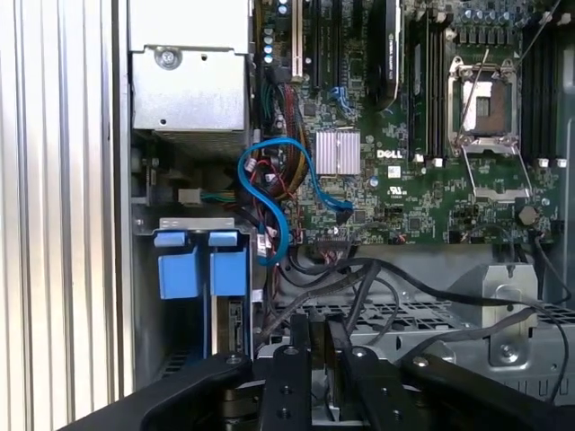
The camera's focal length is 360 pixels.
farther from camera (the surface at column 223, row 54 vs the surface at column 540, row 242)	The surface at column 540, row 242.
the surface at column 490, row 359/the surface at column 112, row 356 farther from lens	The surface at column 112, row 356.
the surface at column 89, row 202 z-depth	35.1 centimeters.
nearer item, the surface at column 456, row 74 vs the surface at column 247, row 203	The surface at column 247, row 203.
range the surface at column 223, row 54 to the surface at column 490, row 359	30.8 centimeters.
